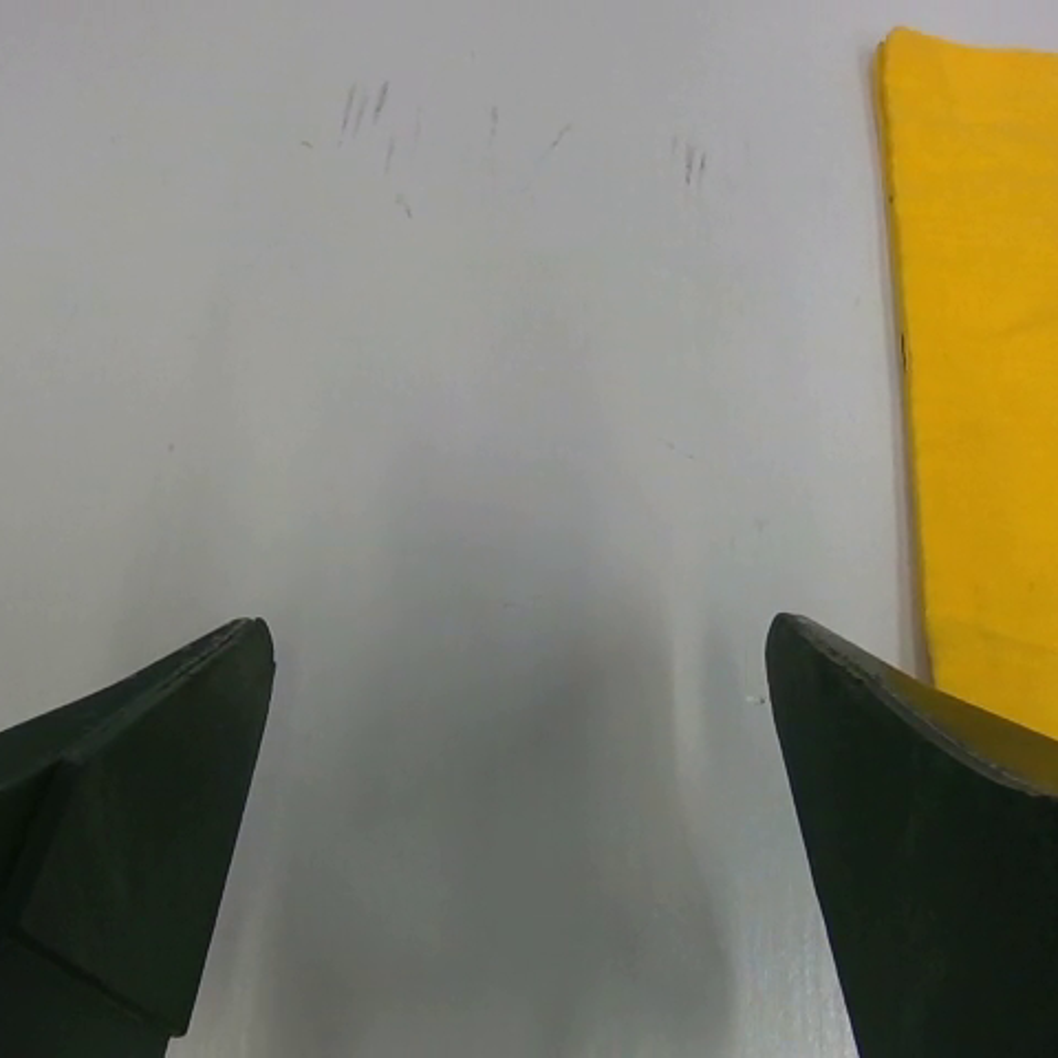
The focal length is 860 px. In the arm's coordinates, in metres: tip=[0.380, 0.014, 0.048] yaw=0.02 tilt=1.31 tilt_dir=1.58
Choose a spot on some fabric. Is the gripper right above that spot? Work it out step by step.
Fabric: pixel (1043, 175)
Spot straight below the gripper: (510, 689)
Error right in the picture: about 0.144 m
Error up in the picture: about 0.140 m
Picture right, in the arm's axes = (cos(yaw), sin(yaw)) = (cos(0.02), sin(0.02)) = (1.000, 0.020)
Picture up, in the arm's axes = (-sin(yaw), cos(yaw)) = (-0.020, 1.000)
Move = error right * picture right + error up * picture up = 0.144 * (1.000, 0.020) + 0.140 * (-0.020, 1.000) = (0.141, 0.143) m
Target = tip + move = (0.380, 0.014) + (0.141, 0.143) = (0.521, 0.157) m
Distance to move = sqrt(0.141^2 + 0.143^2) = 0.201 m
Lined up (within 0.02 m)? 0.201 >= 0.02, so no
